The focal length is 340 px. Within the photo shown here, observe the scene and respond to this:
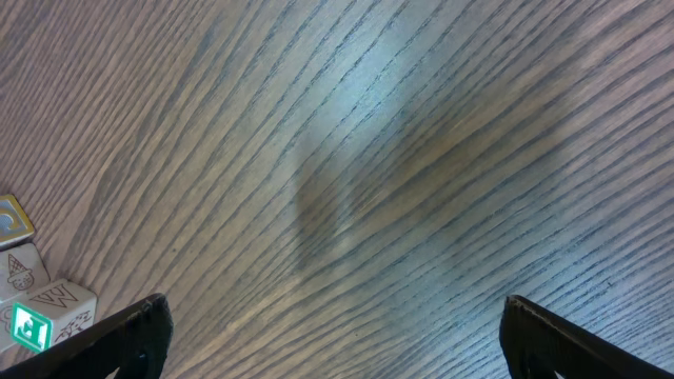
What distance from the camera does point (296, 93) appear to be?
0.170 meters

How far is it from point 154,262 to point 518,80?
0.737 feet

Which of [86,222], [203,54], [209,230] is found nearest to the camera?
[203,54]

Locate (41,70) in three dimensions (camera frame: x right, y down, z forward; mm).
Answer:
(-177, -72, 205)

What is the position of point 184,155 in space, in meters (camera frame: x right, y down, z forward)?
(-0.084, -0.019, 0.193)

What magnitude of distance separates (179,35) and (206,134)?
0.053 metres

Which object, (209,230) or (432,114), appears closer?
(432,114)

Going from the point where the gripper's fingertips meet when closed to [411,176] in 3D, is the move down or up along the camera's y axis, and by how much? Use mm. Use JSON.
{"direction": "up", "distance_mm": 41}

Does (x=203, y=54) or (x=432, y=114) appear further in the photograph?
(x=203, y=54)

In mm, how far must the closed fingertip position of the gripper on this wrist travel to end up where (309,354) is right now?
125

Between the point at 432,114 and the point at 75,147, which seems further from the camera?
the point at 75,147

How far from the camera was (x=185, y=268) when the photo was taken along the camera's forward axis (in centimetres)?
20.9

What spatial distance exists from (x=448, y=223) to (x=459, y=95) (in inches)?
2.39

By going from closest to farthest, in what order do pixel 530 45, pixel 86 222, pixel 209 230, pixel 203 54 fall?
pixel 530 45, pixel 203 54, pixel 209 230, pixel 86 222

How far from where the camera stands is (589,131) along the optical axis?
14.5cm

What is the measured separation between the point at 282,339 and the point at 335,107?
0.138 metres

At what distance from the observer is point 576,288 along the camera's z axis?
159 millimetres

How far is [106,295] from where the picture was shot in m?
0.230

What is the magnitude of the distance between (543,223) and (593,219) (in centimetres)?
2.0

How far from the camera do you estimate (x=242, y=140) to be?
182mm

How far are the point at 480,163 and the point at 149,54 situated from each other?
18.2cm

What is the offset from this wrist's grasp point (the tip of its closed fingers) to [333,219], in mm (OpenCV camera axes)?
(0, -18, 85)

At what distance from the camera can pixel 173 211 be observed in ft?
0.664

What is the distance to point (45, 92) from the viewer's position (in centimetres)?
20.8

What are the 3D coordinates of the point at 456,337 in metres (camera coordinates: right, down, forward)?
(0.064, 0.078, 0.178)

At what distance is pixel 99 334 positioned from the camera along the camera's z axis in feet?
0.225

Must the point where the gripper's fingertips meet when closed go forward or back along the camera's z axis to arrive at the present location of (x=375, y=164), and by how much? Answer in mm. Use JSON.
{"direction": "forward", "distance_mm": 74}
